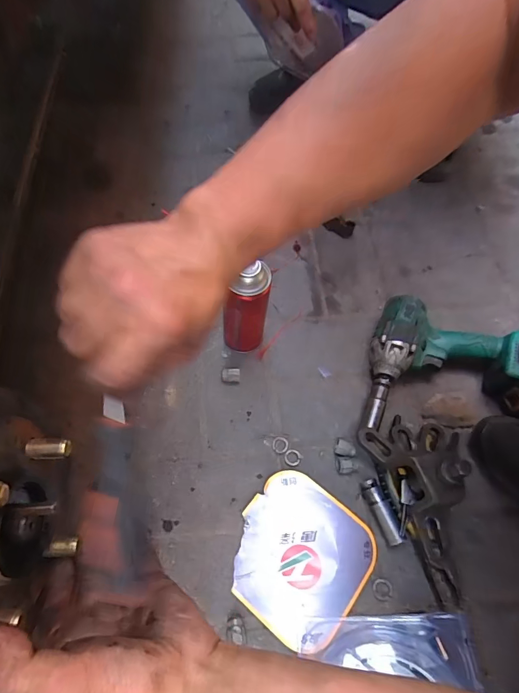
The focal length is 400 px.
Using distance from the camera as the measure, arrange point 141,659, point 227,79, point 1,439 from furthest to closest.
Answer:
point 227,79
point 1,439
point 141,659

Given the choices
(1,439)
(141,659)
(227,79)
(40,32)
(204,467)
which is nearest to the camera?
(141,659)

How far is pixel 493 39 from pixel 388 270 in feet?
1.520

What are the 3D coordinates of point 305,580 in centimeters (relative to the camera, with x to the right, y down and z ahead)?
(5.3, 27.5, 45.4)

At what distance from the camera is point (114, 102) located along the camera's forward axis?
752 mm

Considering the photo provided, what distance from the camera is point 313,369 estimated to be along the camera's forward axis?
58.2 cm

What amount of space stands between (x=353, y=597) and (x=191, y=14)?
1104 mm

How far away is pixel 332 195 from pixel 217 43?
35.83 inches

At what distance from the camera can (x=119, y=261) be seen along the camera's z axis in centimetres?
21.6

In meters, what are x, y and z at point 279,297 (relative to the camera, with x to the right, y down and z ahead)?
(0.031, -0.075, 0.637)

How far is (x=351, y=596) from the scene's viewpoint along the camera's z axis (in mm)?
443

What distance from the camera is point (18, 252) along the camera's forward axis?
60.6 centimetres

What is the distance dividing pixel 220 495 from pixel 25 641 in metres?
0.335

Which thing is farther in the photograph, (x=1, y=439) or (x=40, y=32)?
(x=40, y=32)

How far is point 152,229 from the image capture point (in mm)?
247

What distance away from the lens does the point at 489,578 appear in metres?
0.464

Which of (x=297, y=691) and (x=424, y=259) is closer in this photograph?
(x=297, y=691)

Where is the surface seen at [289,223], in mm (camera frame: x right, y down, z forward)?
(18, -77, 260)

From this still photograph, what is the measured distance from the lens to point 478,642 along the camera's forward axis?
0.448 meters

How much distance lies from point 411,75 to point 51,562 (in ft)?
1.233

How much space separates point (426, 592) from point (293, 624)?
16.1 cm

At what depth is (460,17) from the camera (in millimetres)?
231
